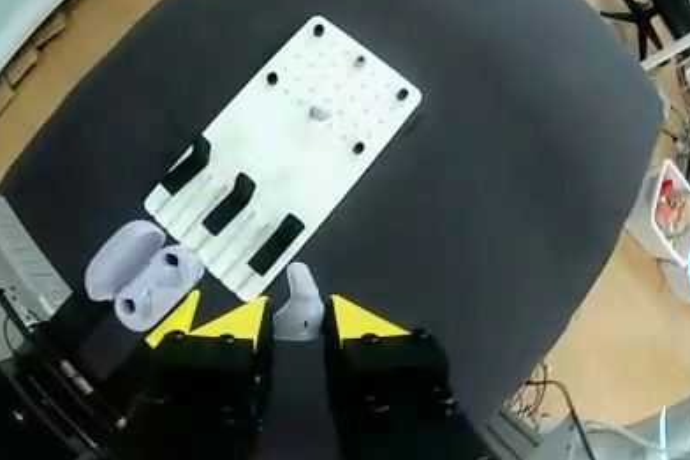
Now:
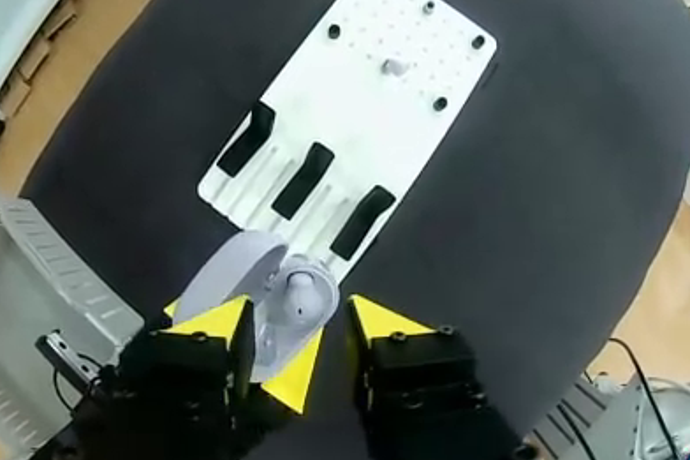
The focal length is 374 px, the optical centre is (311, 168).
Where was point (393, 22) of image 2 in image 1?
[326, 72]
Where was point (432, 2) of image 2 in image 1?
[363, 57]
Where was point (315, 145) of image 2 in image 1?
[241, 175]
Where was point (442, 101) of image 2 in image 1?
[360, 145]
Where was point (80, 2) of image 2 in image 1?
[70, 17]
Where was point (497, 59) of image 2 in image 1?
[420, 110]
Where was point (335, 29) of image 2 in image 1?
[273, 76]
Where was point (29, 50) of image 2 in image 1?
[17, 56]
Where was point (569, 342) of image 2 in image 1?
[482, 376]
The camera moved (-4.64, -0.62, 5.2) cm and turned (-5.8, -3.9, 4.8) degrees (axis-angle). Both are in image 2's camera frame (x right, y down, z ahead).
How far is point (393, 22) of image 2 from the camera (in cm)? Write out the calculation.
Match in image 1: (326, 72)
Lens distortion: too large to triangulate
Estimated depth ≈ 33.8 cm
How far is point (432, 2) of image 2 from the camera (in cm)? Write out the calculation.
Match in image 1: (363, 57)
Lens distortion: too large to triangulate
Estimated depth ≈ 33.0 cm
